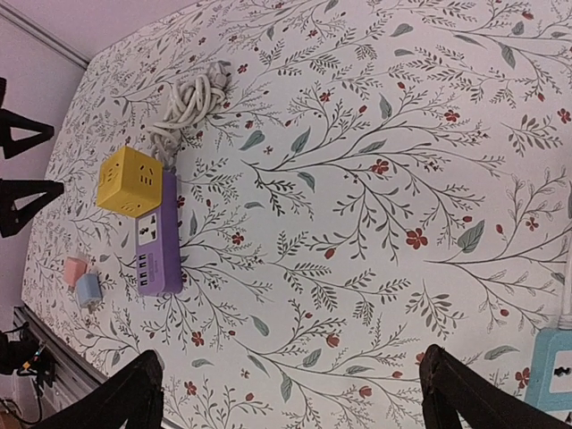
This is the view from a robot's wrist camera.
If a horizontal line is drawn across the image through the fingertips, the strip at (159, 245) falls above it.
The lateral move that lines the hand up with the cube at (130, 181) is 169 mm to the left.
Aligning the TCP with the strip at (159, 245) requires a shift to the left.
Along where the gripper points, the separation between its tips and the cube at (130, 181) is 223 mm.
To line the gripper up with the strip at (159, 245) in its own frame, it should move 146 mm to the left and 83 mm down.
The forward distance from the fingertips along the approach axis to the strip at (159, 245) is 220 mm.
